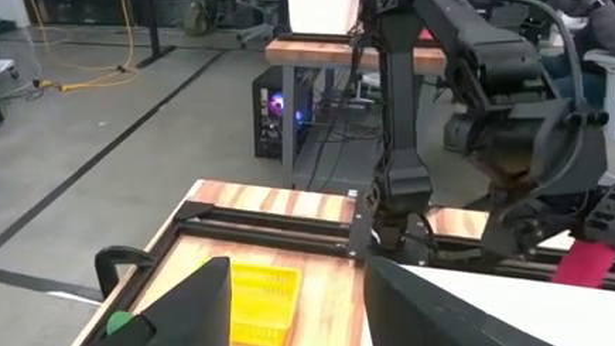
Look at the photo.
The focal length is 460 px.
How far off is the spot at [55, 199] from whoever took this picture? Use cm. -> 253.9 cm.
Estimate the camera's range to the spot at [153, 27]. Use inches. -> 205.9 in.
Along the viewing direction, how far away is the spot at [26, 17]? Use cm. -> 512.6 cm.
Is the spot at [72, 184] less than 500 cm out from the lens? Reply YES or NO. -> YES.
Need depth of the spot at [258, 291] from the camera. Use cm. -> 66.9 cm.
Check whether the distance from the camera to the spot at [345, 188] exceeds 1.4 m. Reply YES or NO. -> YES.
